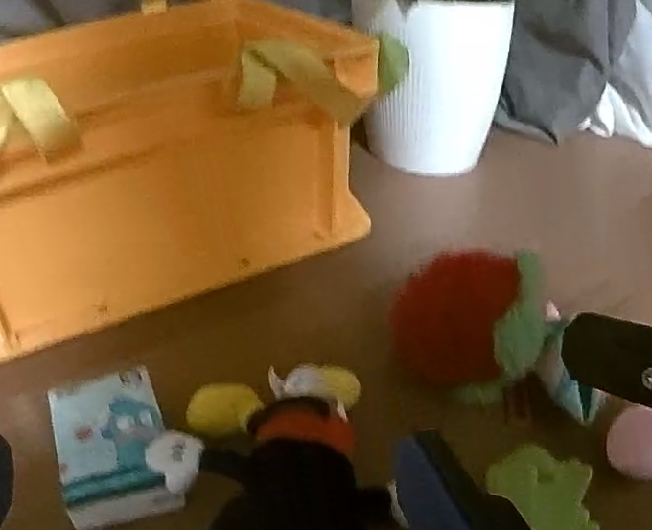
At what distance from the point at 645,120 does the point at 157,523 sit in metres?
0.634

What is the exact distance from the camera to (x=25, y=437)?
266 mm

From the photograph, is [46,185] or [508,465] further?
[46,185]

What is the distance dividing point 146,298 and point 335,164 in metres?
0.141

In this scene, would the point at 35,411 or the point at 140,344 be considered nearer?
the point at 35,411

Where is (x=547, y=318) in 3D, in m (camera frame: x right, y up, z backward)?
(0.129, -0.029, -0.323)

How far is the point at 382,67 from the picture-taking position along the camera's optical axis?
0.403 metres

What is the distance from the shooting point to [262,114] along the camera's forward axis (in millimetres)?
310

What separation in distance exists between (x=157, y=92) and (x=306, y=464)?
0.183 meters

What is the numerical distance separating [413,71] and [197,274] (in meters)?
0.231

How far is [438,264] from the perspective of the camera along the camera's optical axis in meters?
0.306

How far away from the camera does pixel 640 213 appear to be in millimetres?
476

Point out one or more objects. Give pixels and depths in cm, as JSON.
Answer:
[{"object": "flat green toy", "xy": [547, 488], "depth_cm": 22.0}, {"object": "small blue-white pack", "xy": [111, 459], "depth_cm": 23.1}, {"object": "orange crate", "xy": [116, 195], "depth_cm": 29.4}, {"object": "white potted plant", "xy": [442, 52], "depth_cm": 42.3}]

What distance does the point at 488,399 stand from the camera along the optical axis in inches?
11.77

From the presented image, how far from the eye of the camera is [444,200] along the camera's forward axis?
47.2cm

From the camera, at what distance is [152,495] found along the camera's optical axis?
22.7 cm

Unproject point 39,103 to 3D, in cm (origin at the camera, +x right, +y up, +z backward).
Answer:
(-12.5, 7.4, -23.5)
